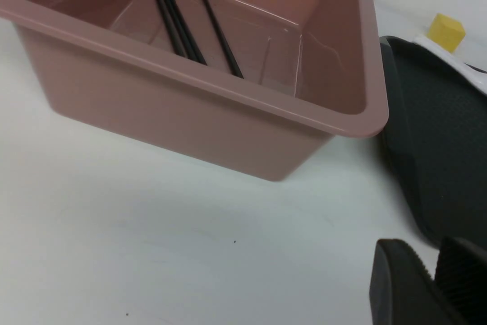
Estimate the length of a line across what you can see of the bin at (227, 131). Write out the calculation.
True size ≈ 20.1 cm
Opposite edges: (43, 90), (385, 90)
Size in pixels = 385 − 43 = 342 px
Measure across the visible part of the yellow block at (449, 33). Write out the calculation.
True size ≈ 4.4 cm
Opposite edges: (432, 22), (461, 41)
Size in pixels = √((461 − 432)² + (41 − 22)²) = 35 px
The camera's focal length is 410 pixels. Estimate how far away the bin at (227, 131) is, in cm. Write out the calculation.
Distance from the camera = focal length × true size / size in pixels = 410 × 20.1 / 342 = 24.1 cm
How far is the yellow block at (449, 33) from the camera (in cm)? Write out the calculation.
Distance from the camera = focal length × true size / size in pixels = 410 × 4.4 / 35 = 51.5 cm
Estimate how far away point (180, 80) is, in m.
0.195
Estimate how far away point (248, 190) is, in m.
0.276
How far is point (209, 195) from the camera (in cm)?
26.3
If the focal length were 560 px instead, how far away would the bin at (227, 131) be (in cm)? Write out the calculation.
Distance from the camera = focal length × true size / size in pixels = 560 × 20.1 / 342 = 32.9 cm
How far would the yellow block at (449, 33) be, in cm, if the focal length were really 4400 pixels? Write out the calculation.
Distance from the camera = focal length × true size / size in pixels = 4400 × 4.4 / 35 = 553.1 cm
